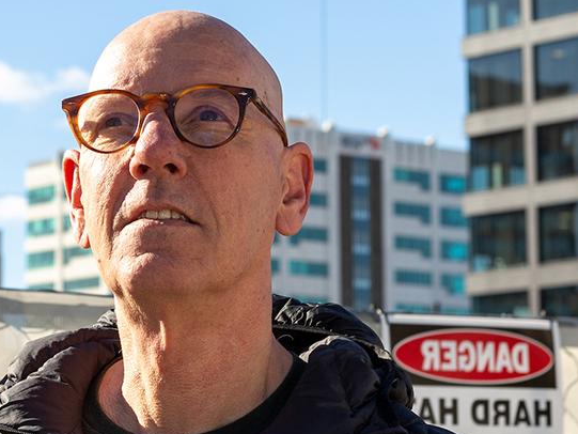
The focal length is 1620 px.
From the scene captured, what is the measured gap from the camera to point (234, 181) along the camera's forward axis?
215 cm

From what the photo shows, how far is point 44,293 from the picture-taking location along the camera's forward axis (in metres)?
3.94

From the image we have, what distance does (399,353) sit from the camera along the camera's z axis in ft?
14.4

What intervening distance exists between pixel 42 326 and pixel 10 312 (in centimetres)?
9

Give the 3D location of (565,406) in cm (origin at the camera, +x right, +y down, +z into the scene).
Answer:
(80, 55, 474)

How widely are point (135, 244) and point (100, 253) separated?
102mm

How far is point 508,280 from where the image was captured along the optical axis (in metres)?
55.6

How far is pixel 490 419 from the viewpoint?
444 centimetres

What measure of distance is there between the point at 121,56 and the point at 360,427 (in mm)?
599

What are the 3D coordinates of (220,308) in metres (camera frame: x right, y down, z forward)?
(-0.09, 0.12, 2.17)

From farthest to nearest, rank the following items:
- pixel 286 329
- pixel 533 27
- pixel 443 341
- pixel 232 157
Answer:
pixel 533 27
pixel 443 341
pixel 286 329
pixel 232 157

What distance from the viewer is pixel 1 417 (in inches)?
90.2

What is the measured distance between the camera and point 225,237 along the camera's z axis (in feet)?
6.95

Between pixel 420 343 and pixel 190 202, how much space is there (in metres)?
2.41

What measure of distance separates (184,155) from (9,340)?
73.0 inches

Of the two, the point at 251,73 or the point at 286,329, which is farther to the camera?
the point at 286,329

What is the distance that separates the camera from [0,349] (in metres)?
3.84

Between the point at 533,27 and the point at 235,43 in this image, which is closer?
the point at 235,43

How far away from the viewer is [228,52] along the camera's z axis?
2213 mm

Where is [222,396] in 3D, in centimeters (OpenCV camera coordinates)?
(-9, 25, 223)

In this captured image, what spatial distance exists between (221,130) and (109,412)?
482 millimetres

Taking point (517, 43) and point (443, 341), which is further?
point (517, 43)

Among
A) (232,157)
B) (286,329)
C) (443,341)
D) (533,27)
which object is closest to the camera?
(232,157)
